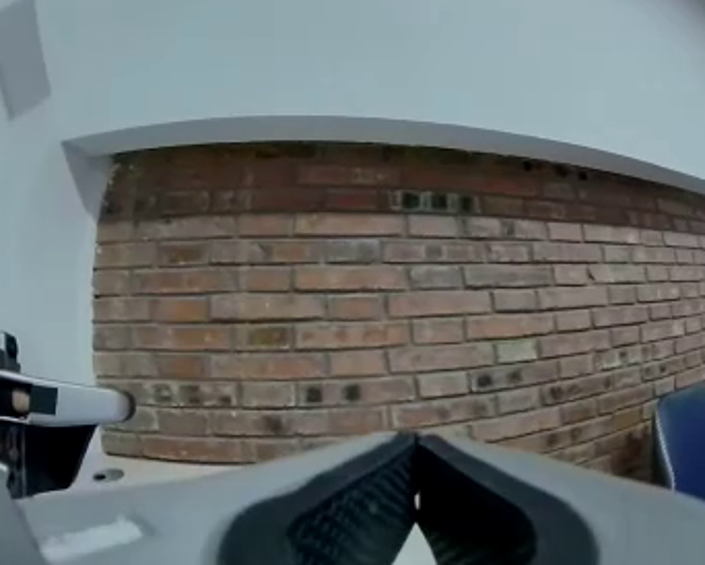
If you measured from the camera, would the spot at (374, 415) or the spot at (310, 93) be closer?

the spot at (310, 93)

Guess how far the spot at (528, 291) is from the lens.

0.672m

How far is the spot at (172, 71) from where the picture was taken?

0.542m

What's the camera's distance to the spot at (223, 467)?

0.605m

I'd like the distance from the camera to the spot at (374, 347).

0.648m

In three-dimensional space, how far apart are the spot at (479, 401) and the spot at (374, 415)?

0.239m

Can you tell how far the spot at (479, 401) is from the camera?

0.639m

